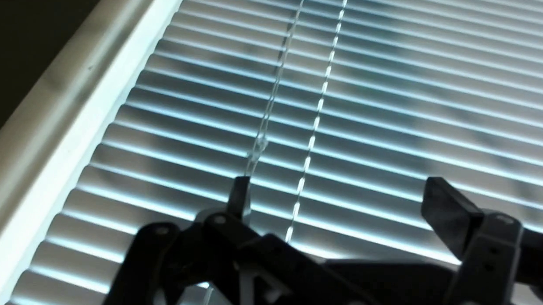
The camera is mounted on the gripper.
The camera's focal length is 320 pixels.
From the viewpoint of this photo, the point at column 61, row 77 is 11.6 inches away.
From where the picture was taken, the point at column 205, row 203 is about 11.1 inches away.
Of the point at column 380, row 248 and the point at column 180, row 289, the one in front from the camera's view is the point at column 180, row 289.
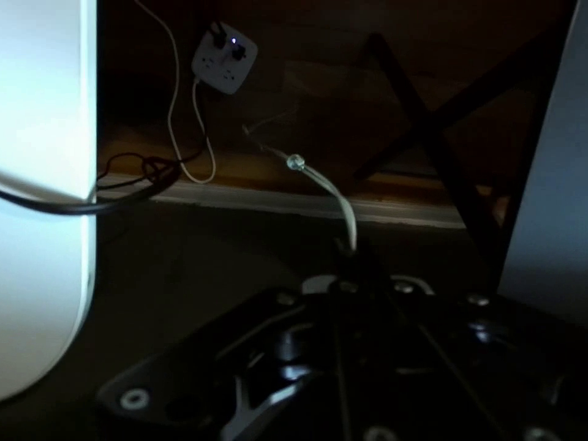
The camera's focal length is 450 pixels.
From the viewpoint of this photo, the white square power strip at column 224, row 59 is 32.8 inches away.
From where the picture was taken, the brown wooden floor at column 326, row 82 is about 35.2 inches away.
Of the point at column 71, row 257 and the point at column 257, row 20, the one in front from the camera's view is the point at column 71, row 257.
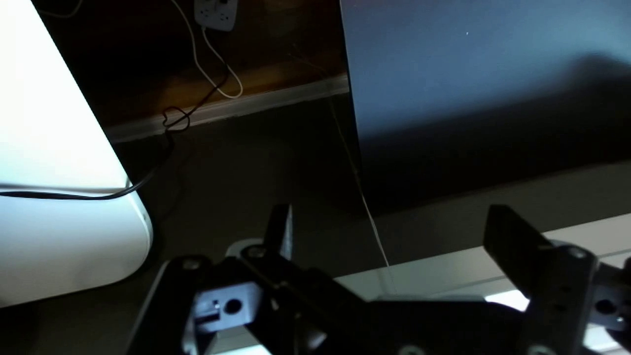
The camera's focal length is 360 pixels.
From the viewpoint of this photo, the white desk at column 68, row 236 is 14.9 inches away.
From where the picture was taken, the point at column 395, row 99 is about 16.4 inches away.
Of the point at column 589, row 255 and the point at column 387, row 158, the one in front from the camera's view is the point at column 589, row 255.
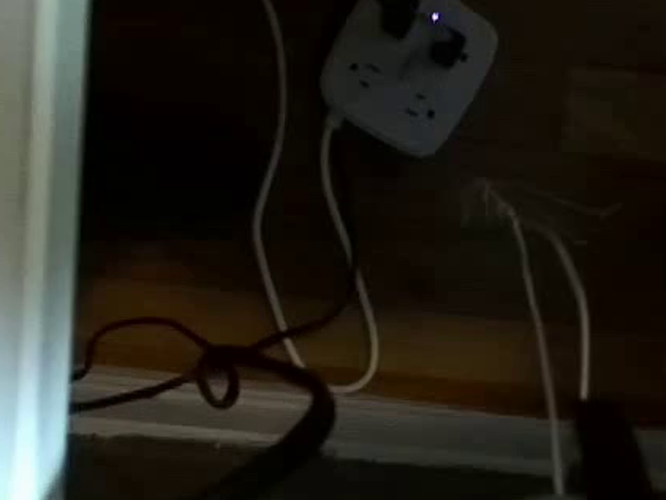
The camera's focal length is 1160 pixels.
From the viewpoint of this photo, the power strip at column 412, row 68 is 32.4 inches away.
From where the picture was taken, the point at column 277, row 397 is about 33.7 inches away.
